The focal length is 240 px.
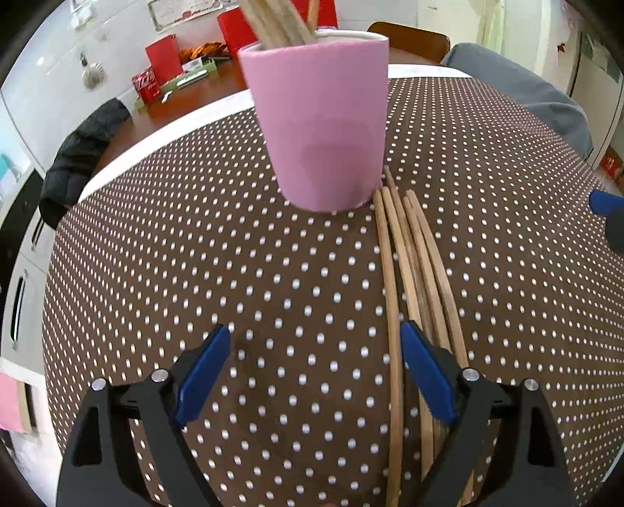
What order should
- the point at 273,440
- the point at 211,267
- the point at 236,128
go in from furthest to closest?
the point at 236,128 → the point at 211,267 → the point at 273,440

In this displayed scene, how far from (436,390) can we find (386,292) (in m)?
0.06

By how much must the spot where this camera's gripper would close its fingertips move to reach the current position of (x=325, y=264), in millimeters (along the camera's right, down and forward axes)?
(6, -33, 7)

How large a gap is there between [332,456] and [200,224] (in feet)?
0.57

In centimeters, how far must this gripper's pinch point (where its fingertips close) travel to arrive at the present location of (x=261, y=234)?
6.6

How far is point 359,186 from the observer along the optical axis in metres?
0.14

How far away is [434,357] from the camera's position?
79mm

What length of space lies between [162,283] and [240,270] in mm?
62

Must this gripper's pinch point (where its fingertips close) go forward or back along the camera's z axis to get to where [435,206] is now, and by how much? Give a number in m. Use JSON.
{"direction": "forward", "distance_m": 0.020}

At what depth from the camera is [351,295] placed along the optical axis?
12.7 centimetres

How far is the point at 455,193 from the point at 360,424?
168 millimetres

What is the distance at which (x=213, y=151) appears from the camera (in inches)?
8.55

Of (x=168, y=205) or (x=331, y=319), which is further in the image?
(x=168, y=205)

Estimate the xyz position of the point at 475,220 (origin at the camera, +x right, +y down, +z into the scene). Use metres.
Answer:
(0.114, -0.029, 0.141)

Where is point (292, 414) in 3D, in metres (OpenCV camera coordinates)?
(-0.011, 0.075, 0.100)

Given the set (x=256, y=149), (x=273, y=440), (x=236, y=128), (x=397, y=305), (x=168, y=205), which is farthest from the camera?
(x=236, y=128)

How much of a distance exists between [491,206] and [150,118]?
605 millimetres

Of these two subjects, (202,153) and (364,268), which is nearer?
(364,268)

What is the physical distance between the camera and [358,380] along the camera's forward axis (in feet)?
0.34

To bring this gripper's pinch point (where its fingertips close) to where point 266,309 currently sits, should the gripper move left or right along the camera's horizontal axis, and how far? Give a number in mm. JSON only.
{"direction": "left", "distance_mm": 26}

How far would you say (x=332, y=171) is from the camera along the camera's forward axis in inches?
5.03

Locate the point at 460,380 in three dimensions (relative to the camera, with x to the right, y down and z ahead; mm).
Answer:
(51, 42, 64)

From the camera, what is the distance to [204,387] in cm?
7.7

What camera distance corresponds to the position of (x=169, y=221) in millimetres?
173

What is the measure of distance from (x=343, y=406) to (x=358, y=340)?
0.112 feet

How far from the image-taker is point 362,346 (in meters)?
0.11
